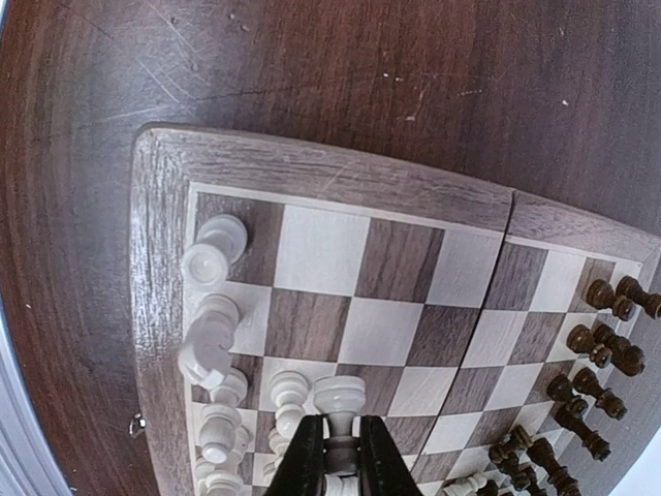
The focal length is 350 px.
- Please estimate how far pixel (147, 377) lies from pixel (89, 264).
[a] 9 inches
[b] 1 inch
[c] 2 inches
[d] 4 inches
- [c]
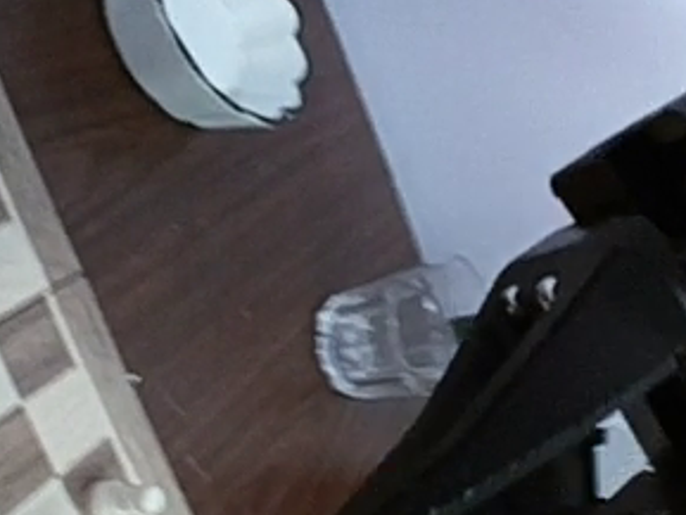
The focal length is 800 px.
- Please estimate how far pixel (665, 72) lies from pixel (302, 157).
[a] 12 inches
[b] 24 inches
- [a]
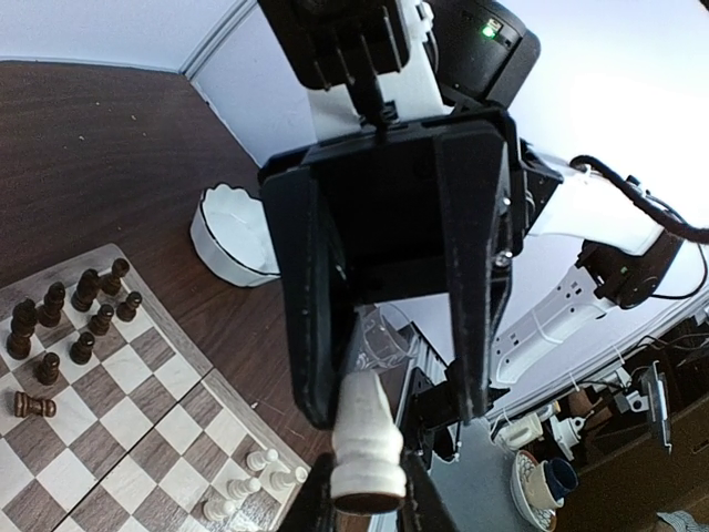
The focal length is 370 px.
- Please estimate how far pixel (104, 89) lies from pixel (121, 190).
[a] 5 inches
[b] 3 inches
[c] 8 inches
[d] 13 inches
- [c]
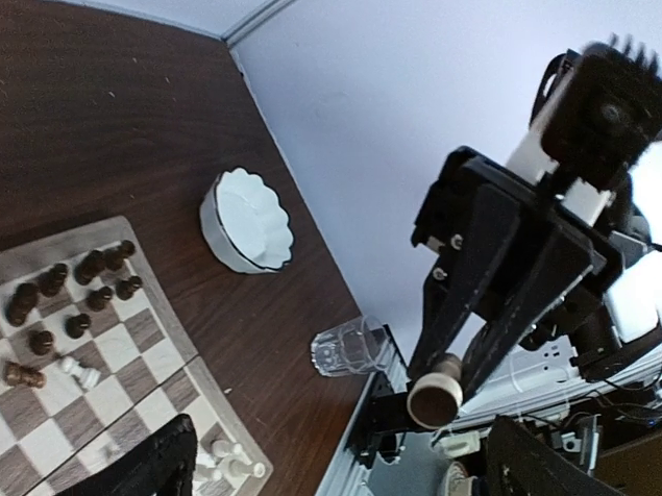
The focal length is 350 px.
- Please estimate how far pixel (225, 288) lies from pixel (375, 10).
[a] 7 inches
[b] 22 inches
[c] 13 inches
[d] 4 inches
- [b]
